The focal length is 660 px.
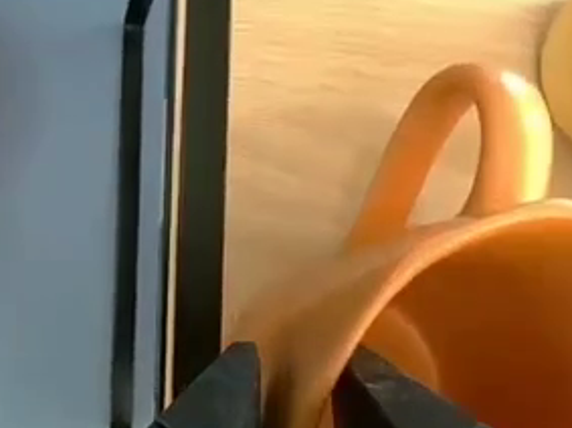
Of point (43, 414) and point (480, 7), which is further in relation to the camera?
point (43, 414)

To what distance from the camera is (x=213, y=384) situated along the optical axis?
84mm

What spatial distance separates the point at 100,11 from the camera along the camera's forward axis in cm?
32.8

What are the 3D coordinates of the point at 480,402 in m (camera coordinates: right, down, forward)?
(0.047, 0.046, 0.160)

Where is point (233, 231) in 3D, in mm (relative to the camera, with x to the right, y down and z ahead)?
(-15, 5, 185)

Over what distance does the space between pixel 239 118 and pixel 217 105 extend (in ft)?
0.113

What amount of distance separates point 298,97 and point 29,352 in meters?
0.190

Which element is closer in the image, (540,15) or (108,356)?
(540,15)

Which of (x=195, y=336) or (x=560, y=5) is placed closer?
(x=195, y=336)

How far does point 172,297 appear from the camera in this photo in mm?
149

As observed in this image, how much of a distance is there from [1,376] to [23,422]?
2.4 centimetres

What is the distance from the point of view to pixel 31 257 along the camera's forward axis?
0.305m

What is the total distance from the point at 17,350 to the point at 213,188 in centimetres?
19.5

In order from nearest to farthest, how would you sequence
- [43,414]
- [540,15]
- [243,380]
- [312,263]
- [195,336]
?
[243,380] < [195,336] < [312,263] < [540,15] < [43,414]

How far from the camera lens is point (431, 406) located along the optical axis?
0.080 meters

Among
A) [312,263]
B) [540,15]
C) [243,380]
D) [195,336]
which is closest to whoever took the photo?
[243,380]

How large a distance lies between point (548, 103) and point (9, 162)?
233mm

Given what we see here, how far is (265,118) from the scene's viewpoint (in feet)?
0.628

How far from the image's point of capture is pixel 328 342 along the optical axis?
94mm

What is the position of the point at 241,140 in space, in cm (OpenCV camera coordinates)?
(-1.3, -2.1, 18.9)

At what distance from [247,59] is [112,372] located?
184 mm

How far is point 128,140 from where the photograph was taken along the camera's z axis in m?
0.324

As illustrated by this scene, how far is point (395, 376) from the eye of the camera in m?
0.090
